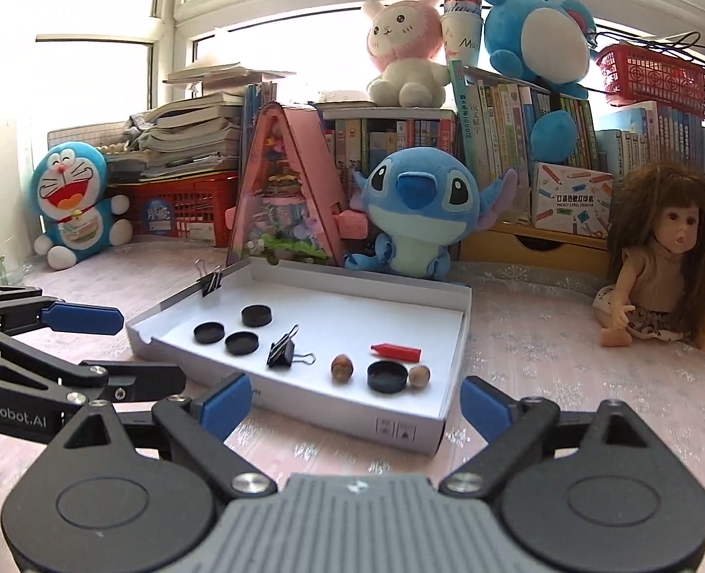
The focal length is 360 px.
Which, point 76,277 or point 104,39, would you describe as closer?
point 76,277

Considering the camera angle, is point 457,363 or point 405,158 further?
point 405,158

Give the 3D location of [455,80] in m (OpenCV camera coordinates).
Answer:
(0.156, -0.313, 0.479)

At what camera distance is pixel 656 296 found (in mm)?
342

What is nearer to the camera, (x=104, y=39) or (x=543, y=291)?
(x=543, y=291)

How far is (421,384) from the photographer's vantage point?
0.29m

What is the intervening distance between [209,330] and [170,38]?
2.915 ft

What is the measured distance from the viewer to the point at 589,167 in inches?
18.38

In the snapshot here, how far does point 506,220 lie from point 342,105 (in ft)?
1.02

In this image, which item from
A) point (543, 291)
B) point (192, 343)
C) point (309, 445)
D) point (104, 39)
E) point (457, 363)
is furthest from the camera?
point (104, 39)

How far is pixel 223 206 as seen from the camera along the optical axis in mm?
601

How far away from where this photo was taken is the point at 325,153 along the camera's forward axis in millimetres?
505

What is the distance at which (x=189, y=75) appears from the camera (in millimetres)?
546

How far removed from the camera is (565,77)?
453mm

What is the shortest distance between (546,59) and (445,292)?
0.41m

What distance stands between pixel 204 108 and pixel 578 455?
2.132 ft

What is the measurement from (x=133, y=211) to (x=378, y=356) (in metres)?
0.63

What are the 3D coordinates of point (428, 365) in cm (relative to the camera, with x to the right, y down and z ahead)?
(6.9, 7.2, 32.4)

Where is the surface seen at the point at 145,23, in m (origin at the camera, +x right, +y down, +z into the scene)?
(-0.539, -0.679, 0.649)

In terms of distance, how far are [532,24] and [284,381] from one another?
583mm

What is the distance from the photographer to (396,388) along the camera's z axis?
0.29 meters

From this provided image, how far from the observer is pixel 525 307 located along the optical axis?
429 mm

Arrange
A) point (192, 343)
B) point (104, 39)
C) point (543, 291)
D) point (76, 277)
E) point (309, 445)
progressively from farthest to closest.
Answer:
point (104, 39)
point (76, 277)
point (543, 291)
point (192, 343)
point (309, 445)
